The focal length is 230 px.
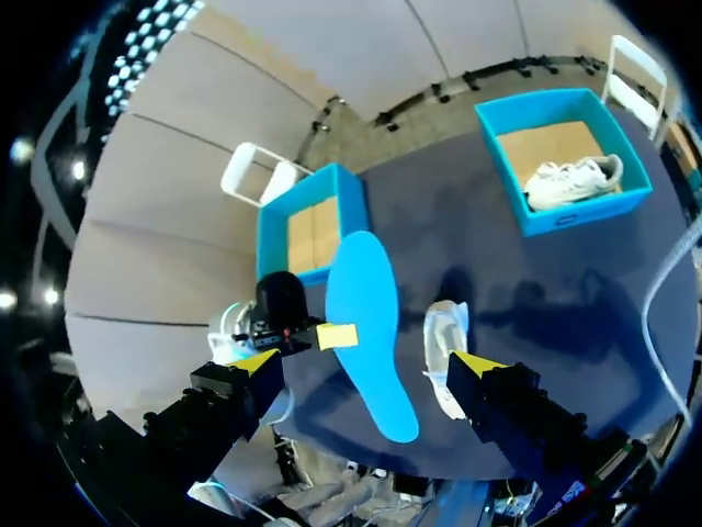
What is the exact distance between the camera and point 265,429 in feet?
5.722

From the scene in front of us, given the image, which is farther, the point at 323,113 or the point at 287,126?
the point at 323,113

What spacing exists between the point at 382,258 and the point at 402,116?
73.62 inches

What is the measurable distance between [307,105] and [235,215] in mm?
1343

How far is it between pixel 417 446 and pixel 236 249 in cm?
197.8

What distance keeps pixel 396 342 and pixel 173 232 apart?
1772 millimetres

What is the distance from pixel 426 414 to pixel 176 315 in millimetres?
1549

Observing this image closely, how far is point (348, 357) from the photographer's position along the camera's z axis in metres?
0.239

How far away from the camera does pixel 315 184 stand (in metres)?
0.680

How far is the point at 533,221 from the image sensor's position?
13.66 inches

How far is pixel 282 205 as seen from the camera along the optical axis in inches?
30.78

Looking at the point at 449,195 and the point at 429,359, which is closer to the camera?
the point at 429,359

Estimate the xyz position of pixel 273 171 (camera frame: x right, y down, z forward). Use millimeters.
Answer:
(-883, -938, 1942)

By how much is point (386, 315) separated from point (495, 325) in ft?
1.253

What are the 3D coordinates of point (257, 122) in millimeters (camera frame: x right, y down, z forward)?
(-976, -1324, 1594)

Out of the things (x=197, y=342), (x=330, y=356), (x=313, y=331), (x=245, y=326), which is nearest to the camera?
(x=313, y=331)

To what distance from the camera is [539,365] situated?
1.264ft

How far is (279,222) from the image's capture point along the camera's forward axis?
0.834 meters

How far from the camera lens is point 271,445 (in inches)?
68.68

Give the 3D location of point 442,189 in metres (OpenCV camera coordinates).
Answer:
(0.205, -0.216, 0.570)

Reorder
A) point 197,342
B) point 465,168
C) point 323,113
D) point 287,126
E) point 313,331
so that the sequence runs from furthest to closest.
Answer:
point 323,113 → point 287,126 → point 197,342 → point 465,168 → point 313,331

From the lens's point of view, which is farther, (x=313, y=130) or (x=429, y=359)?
(x=313, y=130)

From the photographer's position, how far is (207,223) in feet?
5.059
